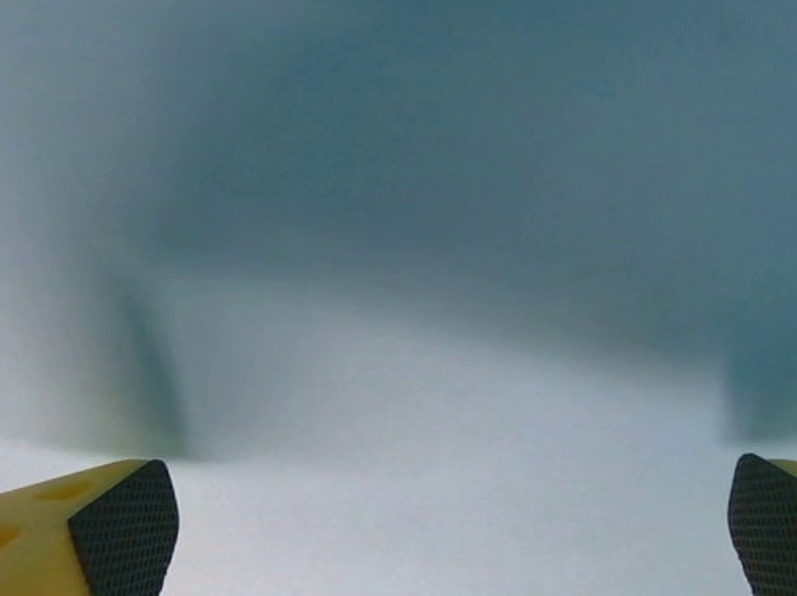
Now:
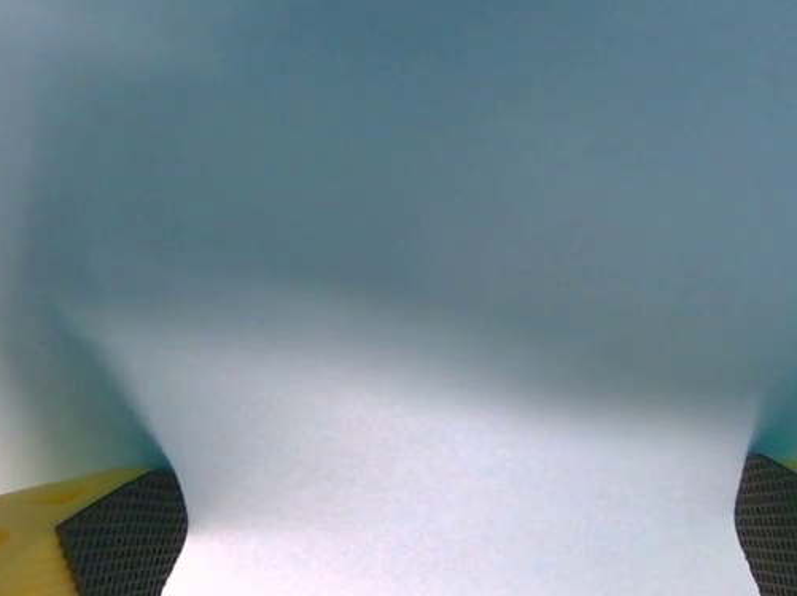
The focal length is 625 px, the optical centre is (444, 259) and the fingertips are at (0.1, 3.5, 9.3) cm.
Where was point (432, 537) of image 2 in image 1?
[421, 495]
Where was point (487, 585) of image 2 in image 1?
[471, 545]
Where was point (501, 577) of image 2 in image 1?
[485, 536]
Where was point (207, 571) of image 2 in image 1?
[215, 527]
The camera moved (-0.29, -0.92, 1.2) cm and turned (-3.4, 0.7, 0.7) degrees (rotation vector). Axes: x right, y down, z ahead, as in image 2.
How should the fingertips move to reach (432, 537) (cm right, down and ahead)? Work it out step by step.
Match in image 1: (421, 495)
Lens distortion: small
With the camera's turn undone = (421, 495) rotated by (3.4, -0.7, -0.7) degrees = (416, 454)
Shift in y = 454 - 537 = -83 px
Pixels from centre = 454 - 259 = 195 px
Depth = (focal length · move down - pixels from centre · move ahead) / shift = (625 · (-0.92) - 195 · 1.2) / (-83) = (-575 - 234) / (-83) = -809 / (-83) = 9.7 cm
Right of the camera = (x - centre x) · depth / focal length = (432 - 444) · 9.7 / 625 = -0.2 cm
Down from the camera = (y - centre y) · depth / focal length = (537 - 259) · 9.7 / 625 = 4.3 cm
From the fingertips = (right, down, depth) - fingertips = (-0.2, 4.3, 9.7) - (0.1, 3.5, 9.3) = (-0.3, 0.8, 0.4) cm
Would closing now pinch that exact spot? maybe
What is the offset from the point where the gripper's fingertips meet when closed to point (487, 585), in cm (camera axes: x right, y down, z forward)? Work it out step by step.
Match in image 1: (471, 545)
Lens distortion: small
With the camera's turn undone = (471, 545) rotated by (3.4, -0.7, -0.7) degrees = (466, 501)
Shift in y = 501 - 585 = -84 px
Pixels from centre = 501 - 259 = 242 px
Depth = (focal length · move down - pixels from centre · move ahead) / shift = (625 · (-0.92) - 242 · 1.2) / (-84) = (-575 - 290.4) / (-84) = -865.4 / (-84) = 10.3 cm
Right of the camera = (x - centre x) · depth / focal length = (487 - 444) · 10.3 / 625 = 0.7 cm
Down from the camera = (y - centre y) · depth / focal length = (585 - 259) · 10.3 / 625 = 5.4 cm
From the fingertips = (right, down, depth) - fingertips = (0.7, 5.4, 10.3) - (0.1, 3.5, 9.3) = (0.6, 1.9, 1.0) cm
Would closing now pinch that exact spot? no
